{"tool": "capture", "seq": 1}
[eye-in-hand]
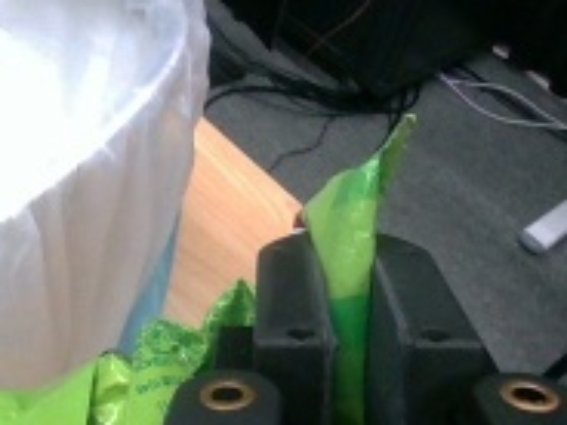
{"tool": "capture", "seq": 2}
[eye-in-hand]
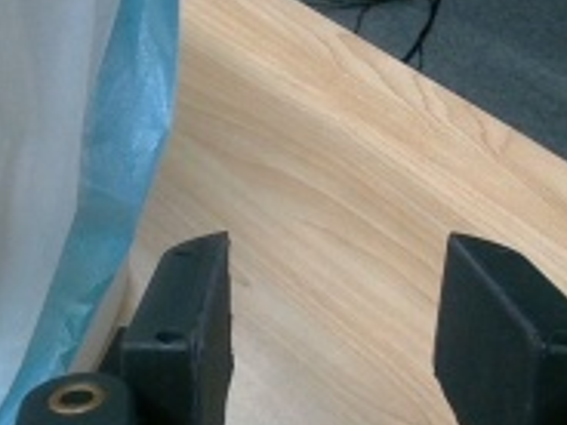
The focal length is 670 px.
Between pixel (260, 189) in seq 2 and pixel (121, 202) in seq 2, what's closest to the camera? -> Going with pixel (121, 202) in seq 2.
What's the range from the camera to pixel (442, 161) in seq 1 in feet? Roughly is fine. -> I'd estimate 6 ft.
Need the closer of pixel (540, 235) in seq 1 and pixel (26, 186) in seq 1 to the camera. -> Pixel (26, 186) in seq 1 is nearer the lens.
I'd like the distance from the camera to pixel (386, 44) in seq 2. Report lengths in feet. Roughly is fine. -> I'd say 5 ft.
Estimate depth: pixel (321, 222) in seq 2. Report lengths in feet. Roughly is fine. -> It's 1 ft away.
